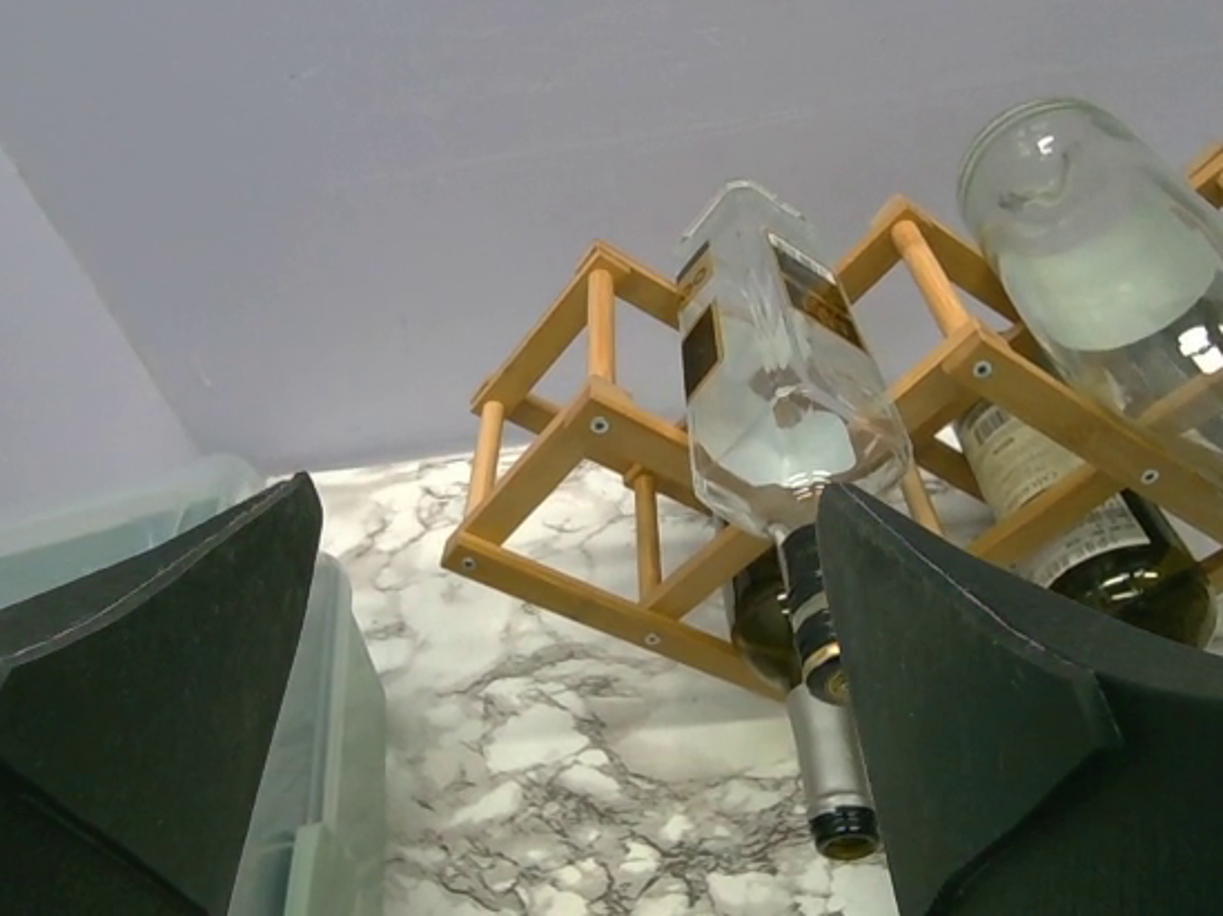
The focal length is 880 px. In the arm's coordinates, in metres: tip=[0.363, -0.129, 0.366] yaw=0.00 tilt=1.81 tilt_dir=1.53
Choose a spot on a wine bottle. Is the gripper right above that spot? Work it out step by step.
Wine bottle: pixel (825, 736)
Spot straight below the gripper: below the picture
Gap right in the picture: about 0.061 m
Gap up in the picture: about 0.108 m
Picture right, in the arm's axes = (cos(yaw), sin(yaw)) = (cos(0.00), sin(0.00)) = (1.000, 0.000)
Picture up, in the arm's axes = (-sin(yaw), cos(yaw)) = (0.000, 1.000)
Move = gap right * picture right + gap up * picture up = 0.061 * (1.000, 0.000) + 0.108 * (0.000, 1.000) = (0.061, 0.108) m
New position = tip + move = (0.363, -0.129) + (0.061, 0.108) = (0.424, -0.021) m
Length of the move = sqrt(0.061^2 + 0.108^2) = 0.124 m
Lined up (within 0.02 m)? 0.124 >= 0.02, so no
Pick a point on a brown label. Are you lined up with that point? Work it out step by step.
Brown label: pixel (705, 342)
Spot straight below the gripper: below the picture
Gap right in the picture: about 0.032 m
Gap up in the picture: about 0.208 m
Picture right, in the arm's axes = (cos(yaw), sin(yaw)) = (cos(0.00), sin(0.00)) = (1.000, 0.000)
Picture up, in the arm's axes = (-sin(yaw), cos(yaw)) = (0.000, 1.000)
Move = gap right * picture right + gap up * picture up = 0.032 * (1.000, 0.000) + 0.208 * (0.000, 1.000) = (0.032, 0.208) m
New position = tip + move = (0.363, -0.129) + (0.032, 0.208) = (0.395, 0.079) m
Length of the move = sqrt(0.032^2 + 0.208^2) = 0.210 m
Lined up (within 0.02 m)? 0.210 >= 0.02, so no
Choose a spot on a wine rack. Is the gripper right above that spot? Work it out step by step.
Wine rack: pixel (979, 359)
Spot straight below the gripper: below the picture
Gap right in the picture: about 0.134 m
Gap up in the picture: about 0.169 m
Picture right, in the arm's axes = (cos(yaw), sin(yaw)) = (cos(0.00), sin(0.00)) = (1.000, 0.000)
Picture up, in the arm's axes = (-sin(yaw), cos(yaw)) = (0.000, 1.000)
Move = gap right * picture right + gap up * picture up = 0.134 * (1.000, 0.000) + 0.169 * (0.000, 1.000) = (0.134, 0.169) m
New position = tip + move = (0.363, -0.129) + (0.134, 0.169) = (0.497, 0.040) m
Length of the move = sqrt(0.134^2 + 0.169^2) = 0.216 m
Lined up (within 0.02 m)? 0.216 >= 0.02, so no
